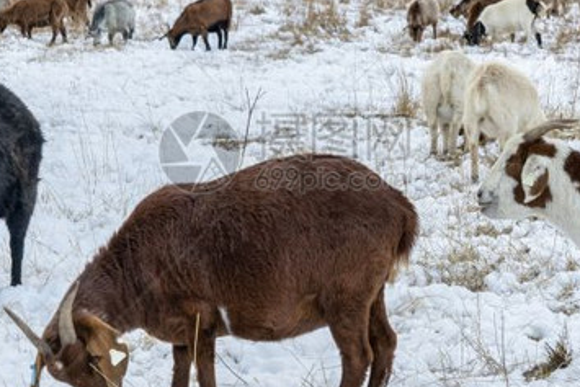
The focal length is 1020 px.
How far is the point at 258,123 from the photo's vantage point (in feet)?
40.8

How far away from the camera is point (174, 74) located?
15.5 metres

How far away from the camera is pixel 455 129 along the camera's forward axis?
11.0 meters

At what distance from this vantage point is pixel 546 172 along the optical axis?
5697mm

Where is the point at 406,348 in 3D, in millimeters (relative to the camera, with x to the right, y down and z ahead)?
(679, 906, 5993)

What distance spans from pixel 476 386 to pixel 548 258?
2439mm

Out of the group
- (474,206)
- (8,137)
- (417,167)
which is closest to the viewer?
(8,137)

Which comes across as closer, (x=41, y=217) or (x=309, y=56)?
(x=41, y=217)

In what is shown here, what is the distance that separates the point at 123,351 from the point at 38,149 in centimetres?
273

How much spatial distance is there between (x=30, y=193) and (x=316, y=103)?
21.4 feet

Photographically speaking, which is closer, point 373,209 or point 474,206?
point 373,209

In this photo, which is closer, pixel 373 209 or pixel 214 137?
pixel 373 209

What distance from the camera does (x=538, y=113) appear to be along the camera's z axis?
396 inches

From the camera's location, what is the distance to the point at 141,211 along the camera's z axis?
527 centimetres

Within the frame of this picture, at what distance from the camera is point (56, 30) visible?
19.8m

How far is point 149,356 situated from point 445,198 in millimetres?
4108

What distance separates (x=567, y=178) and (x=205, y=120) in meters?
7.46

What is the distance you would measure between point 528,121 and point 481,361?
472cm

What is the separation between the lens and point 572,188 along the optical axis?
18.4 ft

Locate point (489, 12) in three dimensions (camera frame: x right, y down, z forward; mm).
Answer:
(3705, -3374, 18771)

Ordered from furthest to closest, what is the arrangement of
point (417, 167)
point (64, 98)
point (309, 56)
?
point (309, 56) > point (64, 98) > point (417, 167)

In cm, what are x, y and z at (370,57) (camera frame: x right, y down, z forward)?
(135, -228, 1699)

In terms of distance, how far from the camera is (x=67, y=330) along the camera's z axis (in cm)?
485
